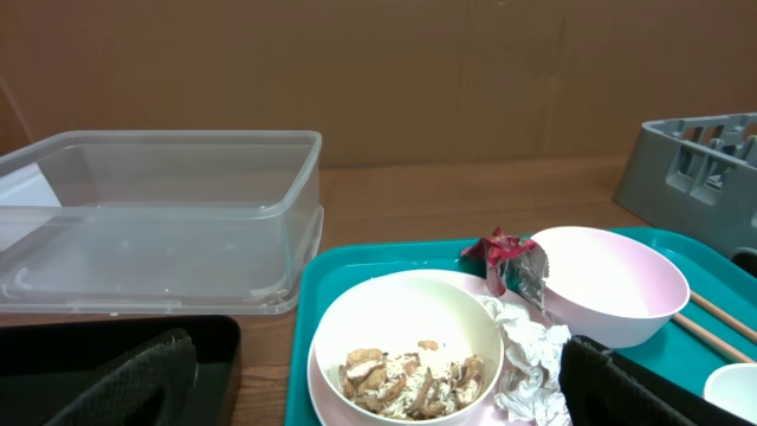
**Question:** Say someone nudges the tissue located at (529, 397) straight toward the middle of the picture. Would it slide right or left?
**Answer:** left

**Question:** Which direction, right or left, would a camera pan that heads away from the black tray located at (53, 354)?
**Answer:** right

